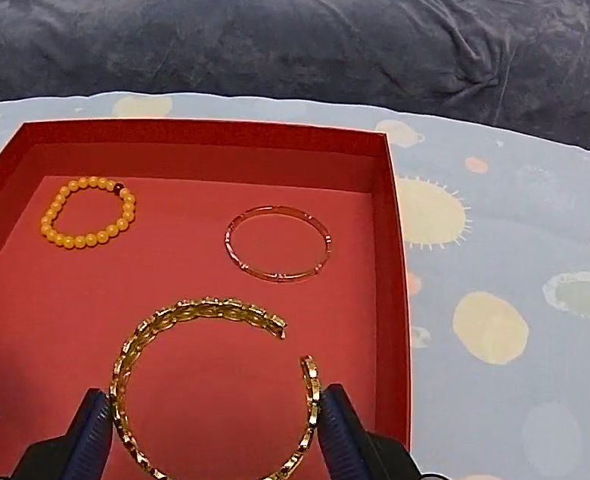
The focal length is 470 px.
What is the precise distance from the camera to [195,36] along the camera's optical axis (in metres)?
0.719

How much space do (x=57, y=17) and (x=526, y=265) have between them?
2.741ft

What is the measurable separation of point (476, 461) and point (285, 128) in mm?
208

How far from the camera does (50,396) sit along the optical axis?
19.9 cm

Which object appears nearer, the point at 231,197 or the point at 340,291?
the point at 340,291

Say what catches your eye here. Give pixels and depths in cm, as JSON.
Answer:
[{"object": "gold cuff", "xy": [213, 394], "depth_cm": 20.8}]

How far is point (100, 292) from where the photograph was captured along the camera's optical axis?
9.54 inches

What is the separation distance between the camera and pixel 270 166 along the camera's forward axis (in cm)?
29.4

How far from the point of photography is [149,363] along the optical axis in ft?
0.711

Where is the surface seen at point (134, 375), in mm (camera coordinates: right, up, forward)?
(-77, -66, 211)

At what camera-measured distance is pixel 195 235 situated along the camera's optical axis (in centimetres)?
27.4

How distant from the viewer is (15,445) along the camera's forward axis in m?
0.179

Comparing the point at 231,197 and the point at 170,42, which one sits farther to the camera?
the point at 170,42

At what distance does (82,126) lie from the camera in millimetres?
277

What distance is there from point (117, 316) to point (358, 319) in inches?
5.01

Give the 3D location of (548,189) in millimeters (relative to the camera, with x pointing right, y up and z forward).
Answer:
(200, 43, 329)

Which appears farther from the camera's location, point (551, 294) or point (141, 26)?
point (141, 26)

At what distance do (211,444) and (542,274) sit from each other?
223mm
